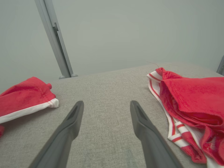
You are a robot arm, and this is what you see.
Input: The wrists located at (x=200, y=98) is less than 300 mm from camera, true? True or false?
Output: True
Input: The spot at (x=100, y=9) is less than 310 mm from camera, true? True or false?
Output: False
Input: The garment located at (x=14, y=103) is less than 80 mm from camera, true? True or false?
Output: False
